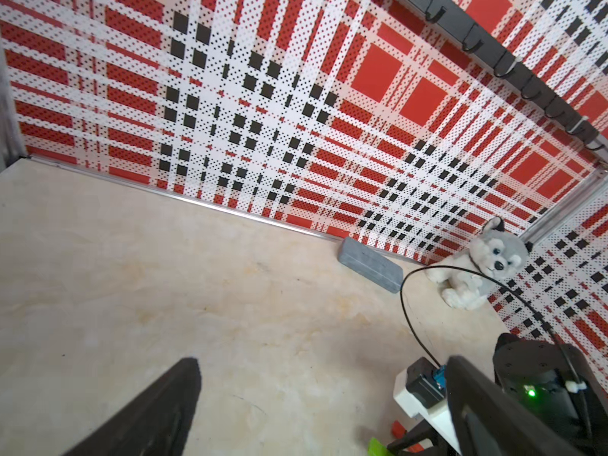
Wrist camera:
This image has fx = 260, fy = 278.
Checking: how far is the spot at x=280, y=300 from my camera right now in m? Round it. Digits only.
0.45
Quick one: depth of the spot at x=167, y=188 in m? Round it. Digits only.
0.56
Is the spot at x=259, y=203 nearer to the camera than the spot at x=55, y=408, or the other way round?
spot at x=55, y=408
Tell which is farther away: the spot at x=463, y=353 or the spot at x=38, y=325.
spot at x=463, y=353
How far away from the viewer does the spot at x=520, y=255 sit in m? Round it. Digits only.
0.55
